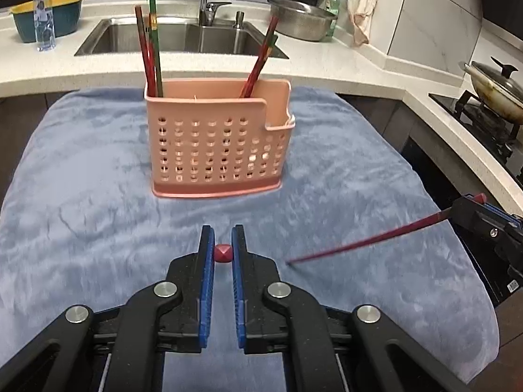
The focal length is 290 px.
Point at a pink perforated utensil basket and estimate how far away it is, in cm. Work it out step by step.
Location: (215, 144)
Edges: (149, 139), (289, 136)
Span in the image = sqrt((289 - 149)**2 + (139 - 136)**2) = 140 px
Real span ~ 17.7 cm
Depth = focal length * real span / span in the image = 290 * 17.7 / 140 = 36.7 cm
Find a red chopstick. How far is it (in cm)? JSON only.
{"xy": [139, 12], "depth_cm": 30.2}
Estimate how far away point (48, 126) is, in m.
0.494
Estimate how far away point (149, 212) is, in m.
0.361
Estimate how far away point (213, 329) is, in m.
0.252
